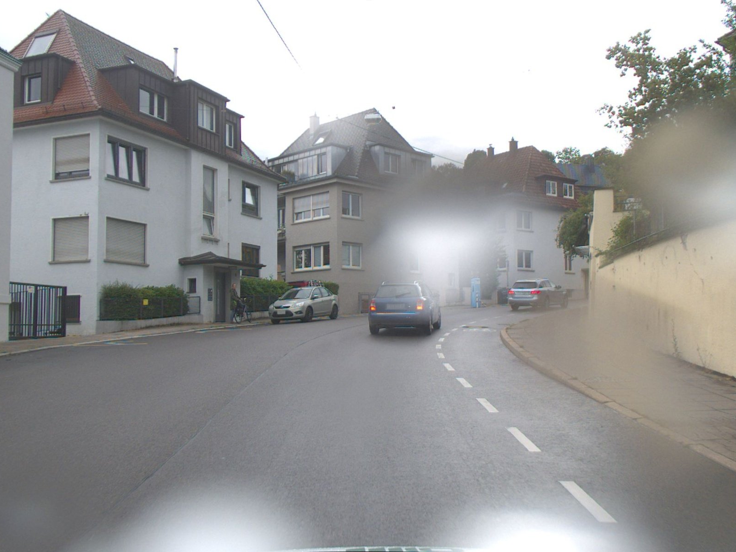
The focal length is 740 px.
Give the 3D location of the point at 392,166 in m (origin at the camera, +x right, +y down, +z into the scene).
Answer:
(1.64, -7.05, 50.00)

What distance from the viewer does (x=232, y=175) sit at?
36337mm

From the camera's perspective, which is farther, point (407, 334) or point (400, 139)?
point (400, 139)

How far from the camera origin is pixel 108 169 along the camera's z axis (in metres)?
28.3

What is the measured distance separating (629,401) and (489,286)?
4546cm

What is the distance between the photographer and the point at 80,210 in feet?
92.2

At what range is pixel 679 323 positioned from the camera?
42.8ft

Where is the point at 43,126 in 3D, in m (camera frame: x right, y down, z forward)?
(-12.48, -5.50, 28.56)

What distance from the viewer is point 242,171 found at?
37.1 metres

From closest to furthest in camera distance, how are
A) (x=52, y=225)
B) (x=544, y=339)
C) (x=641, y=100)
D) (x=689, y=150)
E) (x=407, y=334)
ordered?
1. (x=689, y=150)
2. (x=641, y=100)
3. (x=544, y=339)
4. (x=407, y=334)
5. (x=52, y=225)

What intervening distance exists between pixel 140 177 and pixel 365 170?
63.9 feet

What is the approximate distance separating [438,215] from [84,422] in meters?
45.4

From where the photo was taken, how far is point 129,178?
29.8m

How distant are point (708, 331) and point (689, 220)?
2213 millimetres

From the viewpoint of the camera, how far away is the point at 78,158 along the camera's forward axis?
28.5 meters

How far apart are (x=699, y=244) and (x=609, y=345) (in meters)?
3.18

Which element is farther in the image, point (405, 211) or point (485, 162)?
point (485, 162)

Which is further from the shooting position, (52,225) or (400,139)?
(400,139)

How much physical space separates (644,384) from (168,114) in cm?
2738

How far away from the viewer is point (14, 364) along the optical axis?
14293 millimetres

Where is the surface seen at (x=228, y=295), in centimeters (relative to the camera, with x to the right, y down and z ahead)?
(-638, 83, 3399)

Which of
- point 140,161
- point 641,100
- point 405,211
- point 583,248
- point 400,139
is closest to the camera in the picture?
point 641,100

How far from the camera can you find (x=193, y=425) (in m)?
7.73
